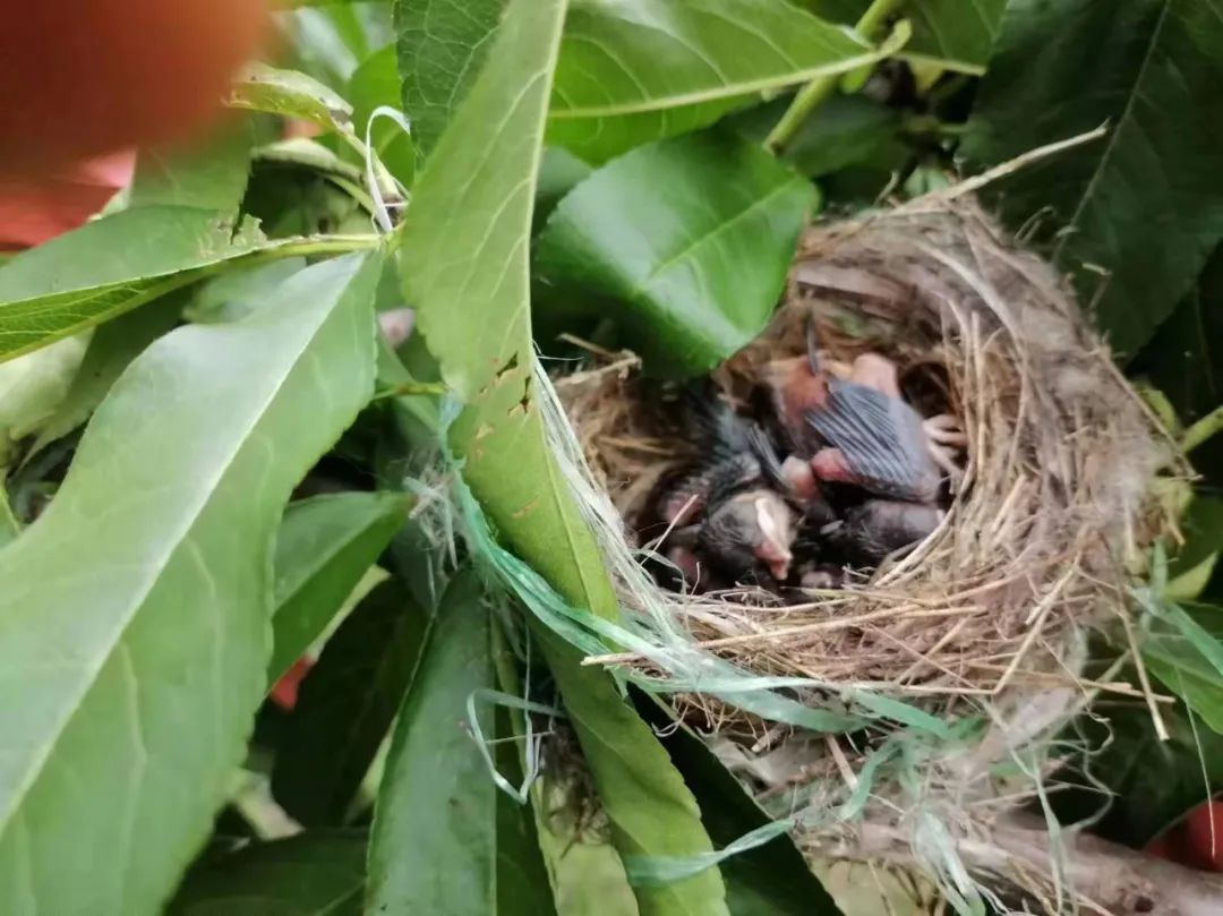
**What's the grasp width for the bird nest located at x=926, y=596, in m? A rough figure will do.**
Around 0.10 m

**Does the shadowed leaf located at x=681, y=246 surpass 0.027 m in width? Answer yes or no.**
Yes

